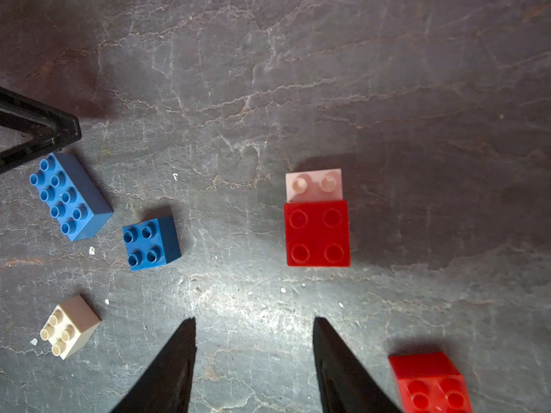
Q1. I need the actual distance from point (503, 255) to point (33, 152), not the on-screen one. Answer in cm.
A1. Roughly 28.1 cm.

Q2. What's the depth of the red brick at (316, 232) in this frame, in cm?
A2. It's about 12.1 cm away.

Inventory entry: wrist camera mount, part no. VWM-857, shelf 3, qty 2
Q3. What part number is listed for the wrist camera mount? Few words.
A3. VWM-857

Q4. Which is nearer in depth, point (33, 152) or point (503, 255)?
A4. Point (33, 152), I think.

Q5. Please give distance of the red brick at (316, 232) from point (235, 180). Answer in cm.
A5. I'd say 7.5 cm.

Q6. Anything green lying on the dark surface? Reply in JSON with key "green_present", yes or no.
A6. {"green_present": "no"}

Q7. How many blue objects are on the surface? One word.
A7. Two

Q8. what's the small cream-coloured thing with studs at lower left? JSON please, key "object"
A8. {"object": "toy building brick"}

